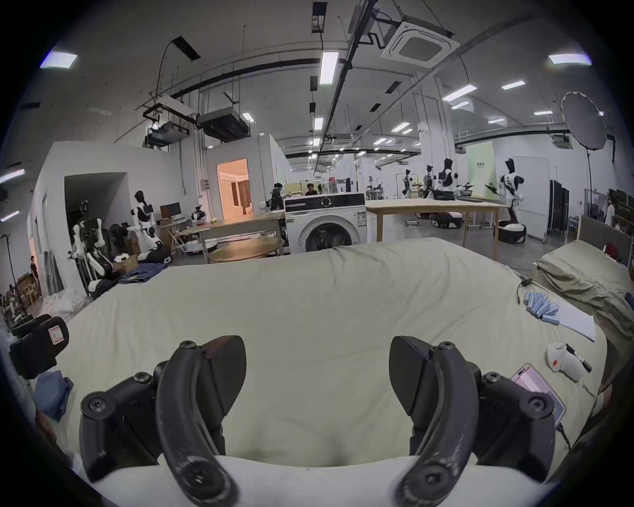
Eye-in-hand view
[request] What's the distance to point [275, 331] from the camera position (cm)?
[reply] 40.4 cm
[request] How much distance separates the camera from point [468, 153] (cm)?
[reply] 350.6 cm
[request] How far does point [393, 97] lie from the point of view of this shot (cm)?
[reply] 586.2 cm
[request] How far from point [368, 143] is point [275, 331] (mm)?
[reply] 8743 mm
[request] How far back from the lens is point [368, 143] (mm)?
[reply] 7150 mm
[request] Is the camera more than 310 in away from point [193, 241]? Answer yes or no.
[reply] no
